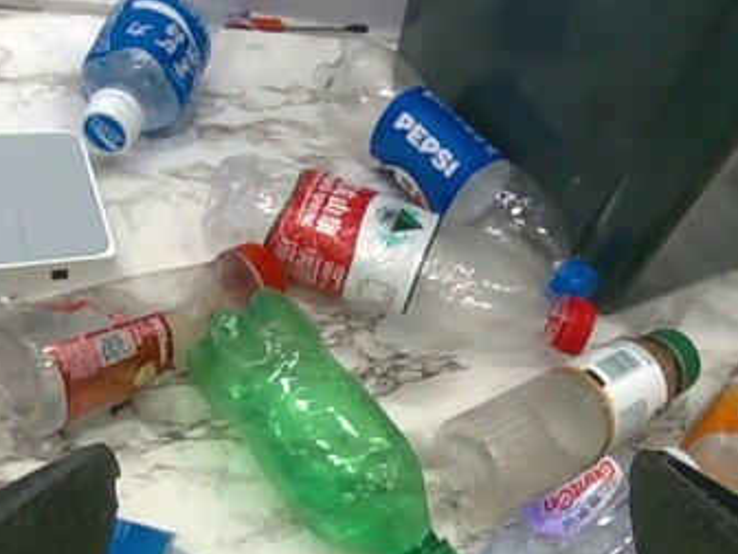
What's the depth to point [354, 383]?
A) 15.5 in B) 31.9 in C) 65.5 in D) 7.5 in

A) 15.5 in

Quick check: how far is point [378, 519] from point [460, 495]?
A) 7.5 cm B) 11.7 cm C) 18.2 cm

A) 7.5 cm

